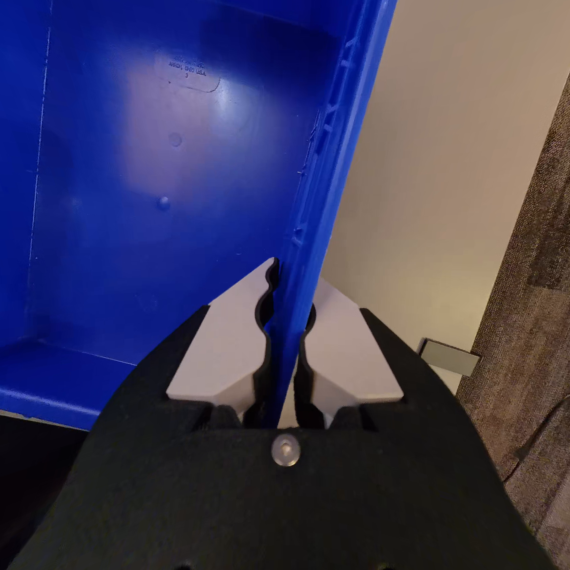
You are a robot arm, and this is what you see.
Operator: I wonder if the spot at (548, 522) is further away from the camera than the spot at (79, 558). Yes or no?
Robot: Yes.
Operator: Which is the more distant of the spot at (564, 432) and the spot at (76, 50)?
Robot: The spot at (564, 432).
Operator: Find the depth of the spot at (116, 206). Use mm.
Robot: 173mm.
Operator: which one closer to camera, the spot at (565, 292) or the spot at (387, 392)?
Robot: The spot at (387, 392).
Operator: If you stretched a string from the spot at (76, 50) straight to the spot at (548, 522), how long would it be in mm?
Robot: 1951mm.
